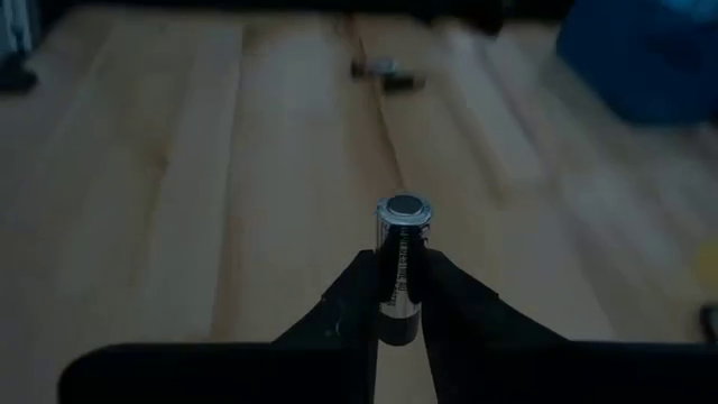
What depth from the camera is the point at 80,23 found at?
1.292 ft

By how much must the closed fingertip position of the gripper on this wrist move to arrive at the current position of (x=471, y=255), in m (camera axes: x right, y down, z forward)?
(0.067, 0.018, 0.148)

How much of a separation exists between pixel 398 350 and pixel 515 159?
8.15 inches

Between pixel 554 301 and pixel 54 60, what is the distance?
483 millimetres

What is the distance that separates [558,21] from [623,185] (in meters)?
0.33

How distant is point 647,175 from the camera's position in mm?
334

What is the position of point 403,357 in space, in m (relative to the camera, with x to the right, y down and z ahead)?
(0.024, 0.088, 0.208)

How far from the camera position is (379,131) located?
0.33 m

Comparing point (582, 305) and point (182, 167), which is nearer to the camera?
point (582, 305)

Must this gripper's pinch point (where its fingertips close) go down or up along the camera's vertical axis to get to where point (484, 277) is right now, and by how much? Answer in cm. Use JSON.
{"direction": "down", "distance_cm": 3.2}

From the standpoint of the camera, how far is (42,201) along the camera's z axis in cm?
24.7

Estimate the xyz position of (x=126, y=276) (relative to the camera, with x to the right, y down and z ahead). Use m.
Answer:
(-0.144, 0.045, 0.220)

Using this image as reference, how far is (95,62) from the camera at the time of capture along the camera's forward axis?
35.2cm

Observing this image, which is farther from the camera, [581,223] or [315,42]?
[315,42]

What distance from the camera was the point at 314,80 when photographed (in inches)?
14.65

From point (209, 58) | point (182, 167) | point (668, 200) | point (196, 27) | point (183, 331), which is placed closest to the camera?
point (183, 331)

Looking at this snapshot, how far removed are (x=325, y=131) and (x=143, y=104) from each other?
16.4 centimetres

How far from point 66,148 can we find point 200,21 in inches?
8.88

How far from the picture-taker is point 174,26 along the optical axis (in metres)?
0.41

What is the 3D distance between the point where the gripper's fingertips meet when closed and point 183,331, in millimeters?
155

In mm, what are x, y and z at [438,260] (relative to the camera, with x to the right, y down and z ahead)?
(20, 15, 96)

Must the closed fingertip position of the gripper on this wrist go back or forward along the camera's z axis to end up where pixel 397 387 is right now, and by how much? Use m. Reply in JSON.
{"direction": "forward", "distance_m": 0.088}

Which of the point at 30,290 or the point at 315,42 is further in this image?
the point at 315,42

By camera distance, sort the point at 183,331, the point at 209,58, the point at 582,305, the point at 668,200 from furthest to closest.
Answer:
the point at 209,58, the point at 668,200, the point at 582,305, the point at 183,331

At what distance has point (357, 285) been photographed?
7.9 centimetres

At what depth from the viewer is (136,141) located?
29.1 centimetres

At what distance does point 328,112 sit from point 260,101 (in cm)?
6.4
